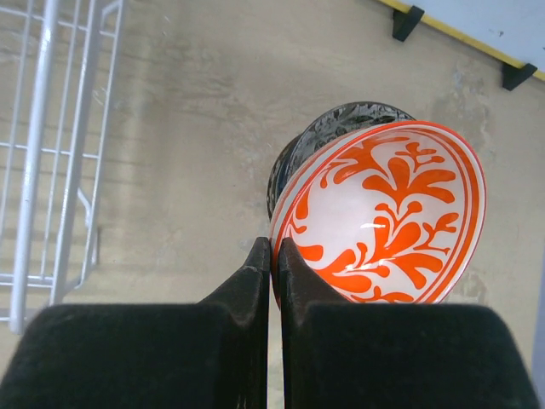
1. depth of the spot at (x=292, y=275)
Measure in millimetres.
98 millimetres
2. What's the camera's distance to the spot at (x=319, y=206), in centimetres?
16.1 centimetres
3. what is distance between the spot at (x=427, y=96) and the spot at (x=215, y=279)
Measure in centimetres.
28.3 centimetres
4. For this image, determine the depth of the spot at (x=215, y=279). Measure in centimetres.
29.5 centimetres
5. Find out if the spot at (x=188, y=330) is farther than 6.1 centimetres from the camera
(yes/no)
no
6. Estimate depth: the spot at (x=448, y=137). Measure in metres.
0.148 metres
